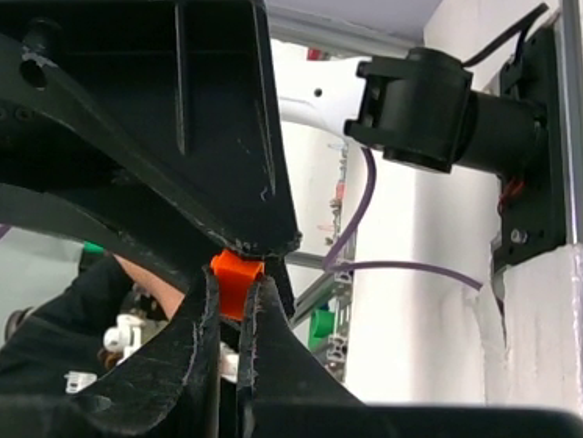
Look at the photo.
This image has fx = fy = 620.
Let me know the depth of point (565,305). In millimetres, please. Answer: about 434 millimetres
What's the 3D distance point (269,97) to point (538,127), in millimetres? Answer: about 389 millimetres
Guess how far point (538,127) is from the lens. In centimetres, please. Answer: about 49.1 centimetres
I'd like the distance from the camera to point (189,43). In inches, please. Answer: about 6.8 inches
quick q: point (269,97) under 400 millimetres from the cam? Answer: yes
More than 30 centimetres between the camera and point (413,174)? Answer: yes
